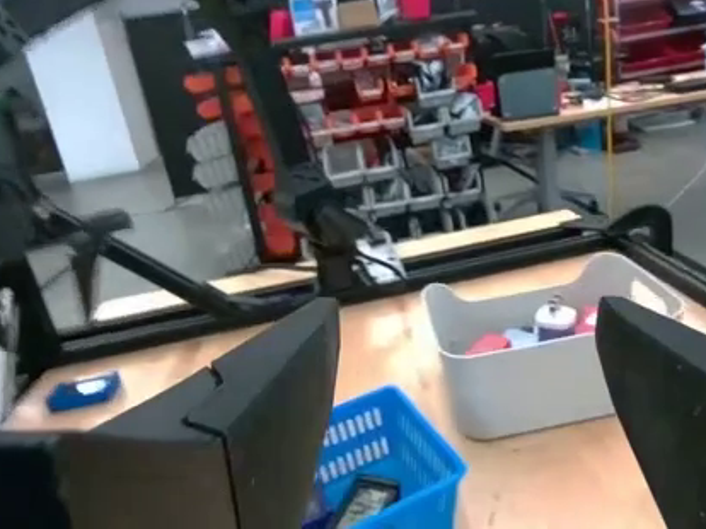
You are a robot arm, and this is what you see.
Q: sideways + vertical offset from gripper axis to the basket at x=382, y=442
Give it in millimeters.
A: Left 34 millimeters and down 245 millimeters
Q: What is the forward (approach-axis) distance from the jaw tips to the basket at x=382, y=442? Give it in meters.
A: About 0.234 meters
